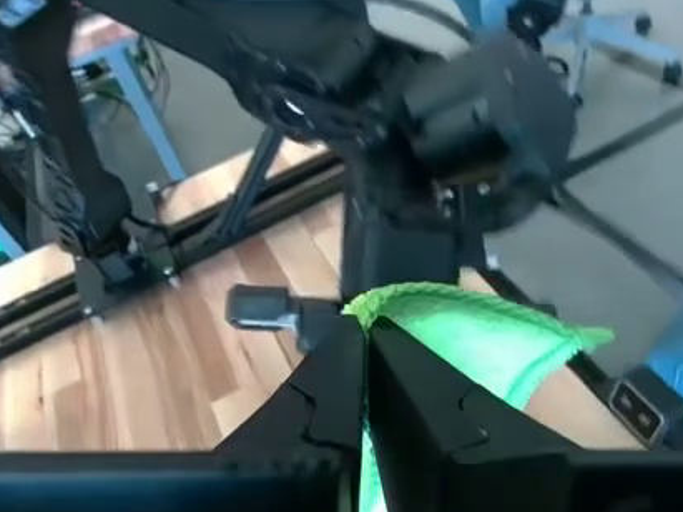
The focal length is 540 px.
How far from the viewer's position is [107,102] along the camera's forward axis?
2447mm

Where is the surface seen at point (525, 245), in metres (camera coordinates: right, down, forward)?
(0.558, -0.033, 1.654)

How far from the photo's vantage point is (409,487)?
0.075 metres

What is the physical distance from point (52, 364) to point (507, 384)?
2.032 ft

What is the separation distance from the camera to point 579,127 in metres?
1.950

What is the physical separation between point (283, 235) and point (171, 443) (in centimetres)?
28.4

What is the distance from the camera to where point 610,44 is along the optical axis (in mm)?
2234

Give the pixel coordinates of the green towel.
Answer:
[371,301]

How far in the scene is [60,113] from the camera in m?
0.496

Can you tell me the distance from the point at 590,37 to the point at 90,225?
233.6 centimetres

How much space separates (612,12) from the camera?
235.7 cm

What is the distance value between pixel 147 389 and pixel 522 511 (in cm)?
58.7

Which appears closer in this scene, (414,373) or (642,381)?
(414,373)

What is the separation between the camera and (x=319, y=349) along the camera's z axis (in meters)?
0.087

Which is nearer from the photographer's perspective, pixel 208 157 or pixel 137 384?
pixel 137 384

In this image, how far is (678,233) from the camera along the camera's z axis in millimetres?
1565

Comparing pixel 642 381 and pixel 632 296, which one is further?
pixel 632 296

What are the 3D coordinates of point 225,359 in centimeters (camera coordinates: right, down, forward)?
(-12.6, 11.2, 57.9)
